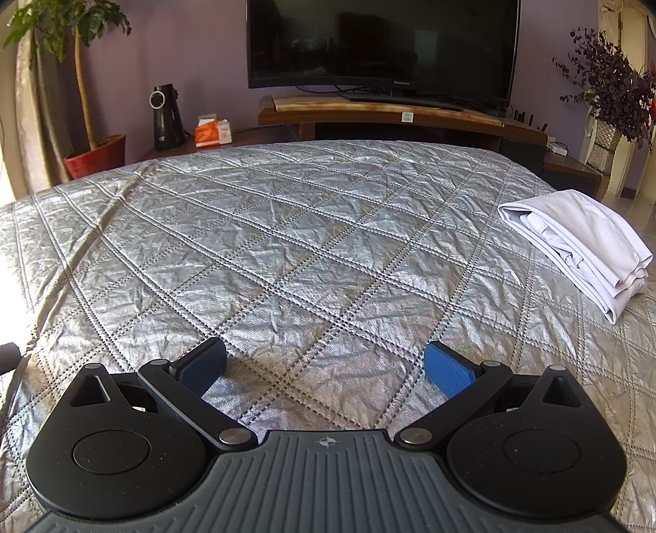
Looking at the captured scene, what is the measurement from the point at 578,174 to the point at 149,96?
2052mm

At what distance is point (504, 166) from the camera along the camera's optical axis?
0.428m

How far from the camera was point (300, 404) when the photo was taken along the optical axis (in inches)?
5.17

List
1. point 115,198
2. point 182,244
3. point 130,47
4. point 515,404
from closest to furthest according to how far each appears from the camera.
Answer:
point 515,404, point 182,244, point 115,198, point 130,47

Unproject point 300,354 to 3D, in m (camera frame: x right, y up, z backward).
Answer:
(-0.014, -0.041, -0.153)

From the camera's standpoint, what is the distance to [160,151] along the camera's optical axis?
3.053ft

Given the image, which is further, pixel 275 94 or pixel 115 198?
pixel 275 94

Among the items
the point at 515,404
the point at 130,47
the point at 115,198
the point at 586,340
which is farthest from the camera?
the point at 130,47

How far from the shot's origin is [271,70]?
830 mm

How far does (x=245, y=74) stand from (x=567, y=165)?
155.6 centimetres

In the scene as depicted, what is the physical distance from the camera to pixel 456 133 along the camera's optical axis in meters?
0.982

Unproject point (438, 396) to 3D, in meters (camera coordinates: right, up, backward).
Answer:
(0.054, -0.059, -0.133)

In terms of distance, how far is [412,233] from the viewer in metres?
0.247

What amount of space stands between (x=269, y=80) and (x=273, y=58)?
0.077 m

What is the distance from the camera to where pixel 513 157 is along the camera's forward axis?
3.300 feet

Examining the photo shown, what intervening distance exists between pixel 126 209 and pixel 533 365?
1.301 feet

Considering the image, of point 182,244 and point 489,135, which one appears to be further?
point 489,135

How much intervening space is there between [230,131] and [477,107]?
983mm

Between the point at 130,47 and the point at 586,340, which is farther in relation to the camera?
the point at 130,47

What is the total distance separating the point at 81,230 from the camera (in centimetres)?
25.6

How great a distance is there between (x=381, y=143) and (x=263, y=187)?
228mm

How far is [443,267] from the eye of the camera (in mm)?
212

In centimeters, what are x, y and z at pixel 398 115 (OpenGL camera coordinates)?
(22.6, 50.4, -85.6)
